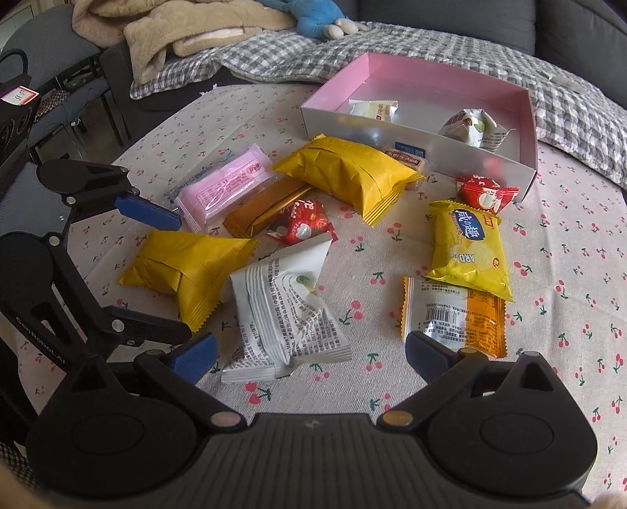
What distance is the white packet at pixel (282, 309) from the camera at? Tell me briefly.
About 152 mm from the camera.
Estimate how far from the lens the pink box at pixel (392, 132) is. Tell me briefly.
Approximately 253 mm.
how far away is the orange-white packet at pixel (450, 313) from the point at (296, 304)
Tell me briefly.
Around 94 mm, point to point.
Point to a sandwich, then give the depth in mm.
I can't see the sandwich here.
